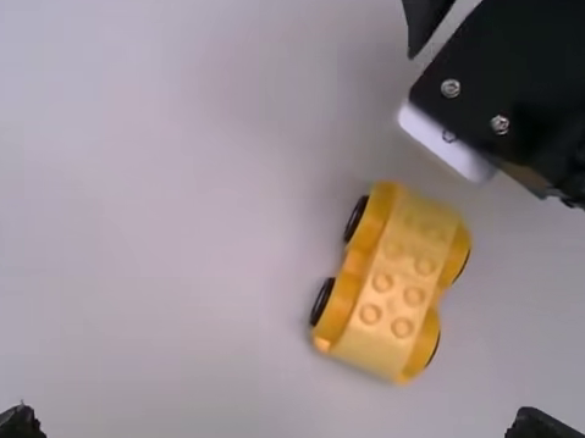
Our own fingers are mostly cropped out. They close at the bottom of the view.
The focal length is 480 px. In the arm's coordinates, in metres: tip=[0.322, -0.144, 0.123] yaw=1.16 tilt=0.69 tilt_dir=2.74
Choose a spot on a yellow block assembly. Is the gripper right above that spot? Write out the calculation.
Yellow block assembly: pixel (374, 317)
Spot straight below the gripper: (275, 397)
Gap right in the picture ≈ 0.046 m
Gap up in the picture ≈ 0.037 m
Picture right, in the arm's axes = (cos(yaw), sin(yaw)) = (cos(1.16), sin(1.16)) = (0.399, 0.917)
Picture up, in the arm's axes = (-sin(yaw), cos(yaw)) = (-0.917, 0.399)
Move = gap right × picture right + gap up × picture up = 0.046 × (0.399, 0.917) + 0.037 × (-0.917, 0.399) = (-0.016, 0.057) m
Goal = tip + move = (0.322, -0.144) + (-0.016, 0.057) = (0.306, -0.087) m
Length of the move = √((-0.016)² + 0.057²) = 0.059 m
Lined up (within 0.02 m)? 0.059 ≥ 0.02, so no
